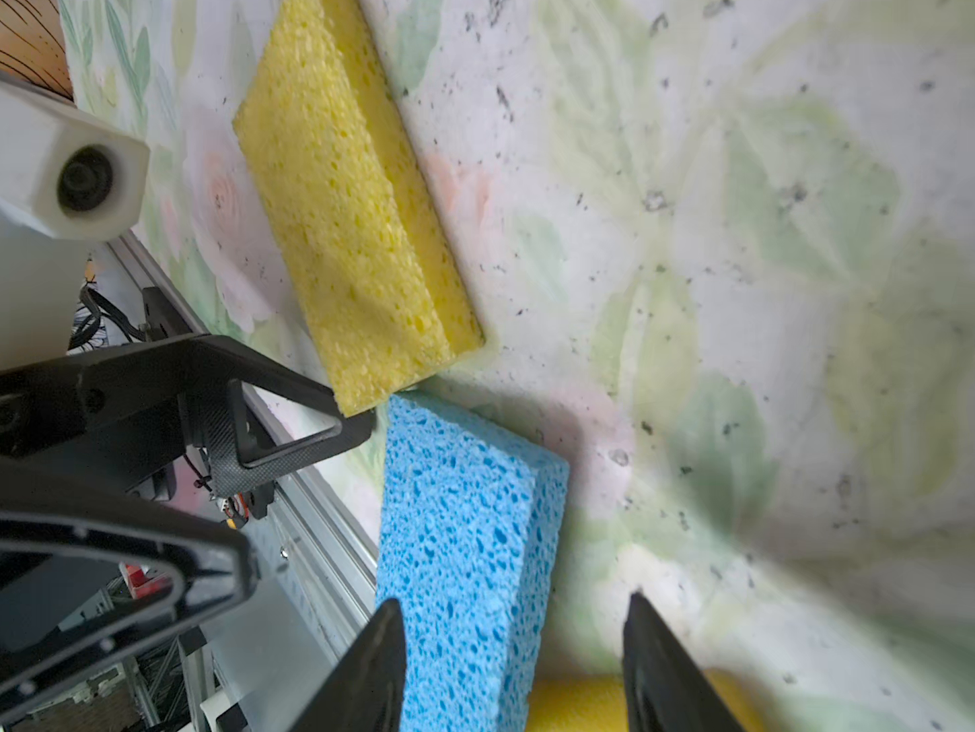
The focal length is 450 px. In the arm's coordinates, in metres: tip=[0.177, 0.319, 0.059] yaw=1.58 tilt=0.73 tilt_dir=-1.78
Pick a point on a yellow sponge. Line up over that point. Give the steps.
Yellow sponge: at (355, 216)
Spot straight below the gripper: (617, 513)
Offset right in the image: about -0.090 m
Offset up in the image: about 0.074 m
Image right, in the arm's axes = (cos(yaw), sin(yaw)) = (cos(1.58), sin(1.58)) = (-0.009, 1.000)
Image up, in the arm's axes = (-sin(yaw), cos(yaw)) = (-1.000, -0.009)
Move = offset right * image right + offset up * image up = -0.090 * (-0.009, 1.000) + 0.074 * (-1.000, -0.009) = (-0.073, -0.091) m
Target = tip + move = (0.177, 0.319) + (-0.073, -0.091) = (0.104, 0.228) m
Length of the move = sqrt((-0.073)^2 + (-0.091)^2) = 0.117 m
Lined up to begin with (within 0.02 m)? 0.117 >= 0.02, so no
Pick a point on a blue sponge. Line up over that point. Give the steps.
Blue sponge: at (461, 530)
Spot straight below the gripper: (617, 513)
Offset right in the image: about -0.038 m
Offset up in the image: about -0.010 m
Image right, in the arm's axes = (cos(yaw), sin(yaw)) = (cos(1.58), sin(1.58)) = (-0.009, 1.000)
Image up, in the arm's axes = (-sin(yaw), cos(yaw)) = (-1.000, -0.009)
Move = offset right * image right + offset up * image up = -0.038 * (-0.009, 1.000) + (-0.010) * (-1.000, -0.009) = (0.010, -0.038) m
Target = tip + move = (0.177, 0.319) + (0.010, -0.038) = (0.187, 0.281) m
Length of the move = sqrt(0.010^2 + (-0.038)^2) = 0.039 m
Lined up to begin with (within 0.02 m)? 0.039 >= 0.02, so no
